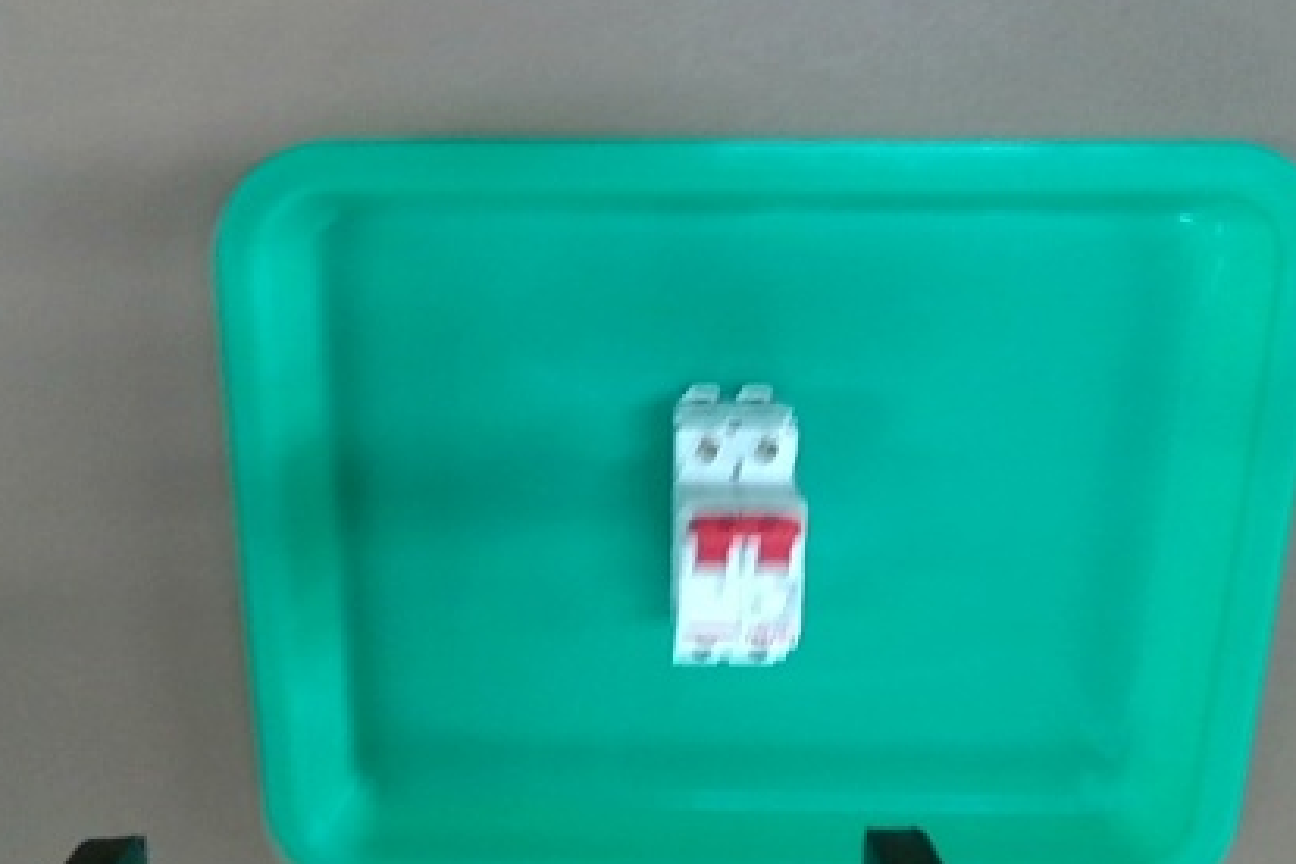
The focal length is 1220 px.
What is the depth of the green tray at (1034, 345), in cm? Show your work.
True size ≈ 33.0 cm
Opposite edges: (242, 525), (1285, 525)
Apparent size = 1285 − 242 = 1043 px
Depth = focal length × true size ÷ apparent size = 1220 × 33.0 ÷ 1043 = 38.6 cm
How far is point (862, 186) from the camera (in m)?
0.36
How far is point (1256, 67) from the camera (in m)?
0.36
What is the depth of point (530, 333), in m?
0.39
